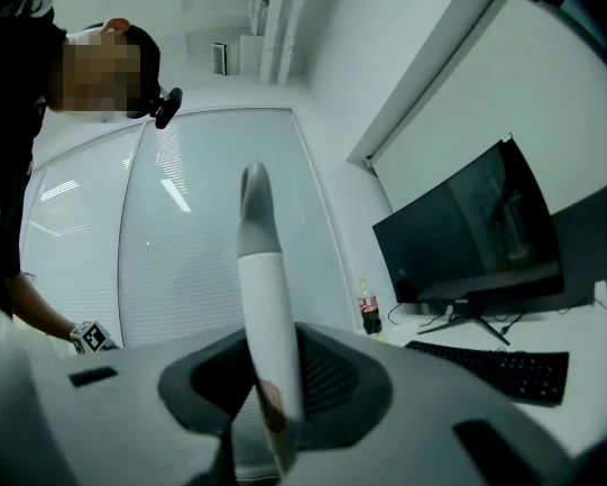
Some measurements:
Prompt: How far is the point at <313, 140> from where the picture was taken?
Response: 107.5 cm

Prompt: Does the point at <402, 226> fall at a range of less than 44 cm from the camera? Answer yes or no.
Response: no

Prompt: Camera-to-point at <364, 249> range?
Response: 92.0 cm

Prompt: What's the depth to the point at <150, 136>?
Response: 76.5 cm

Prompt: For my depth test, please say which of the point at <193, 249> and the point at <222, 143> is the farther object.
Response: the point at <222, 143>

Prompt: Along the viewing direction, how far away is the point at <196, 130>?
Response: 87.3 cm

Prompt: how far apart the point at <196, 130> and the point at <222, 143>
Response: 23.5 cm

